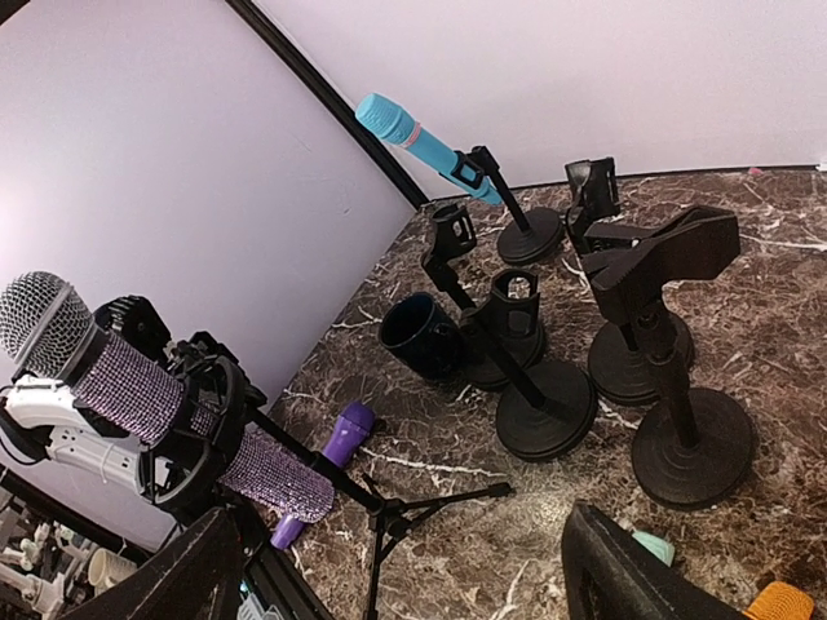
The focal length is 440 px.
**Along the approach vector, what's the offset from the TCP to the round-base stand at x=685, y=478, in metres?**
Roughly 0.136 metres ahead of the tips.

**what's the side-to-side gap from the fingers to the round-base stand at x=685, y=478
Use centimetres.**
Looks like 22.1 centimetres to the right.

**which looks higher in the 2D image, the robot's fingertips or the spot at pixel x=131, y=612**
The robot's fingertips are higher in the 2D image.

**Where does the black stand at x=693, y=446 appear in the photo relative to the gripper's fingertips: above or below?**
The black stand at x=693, y=446 appears above the gripper's fingertips in the photo.

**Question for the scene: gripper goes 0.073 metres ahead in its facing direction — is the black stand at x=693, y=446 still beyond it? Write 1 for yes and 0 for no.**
1

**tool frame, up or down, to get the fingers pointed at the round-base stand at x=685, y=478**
Shift down.

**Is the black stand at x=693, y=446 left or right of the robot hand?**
It's right for the black stand at x=693, y=446.

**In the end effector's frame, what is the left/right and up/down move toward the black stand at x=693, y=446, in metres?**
Move 0.232 metres to the right and 0.136 metres down.

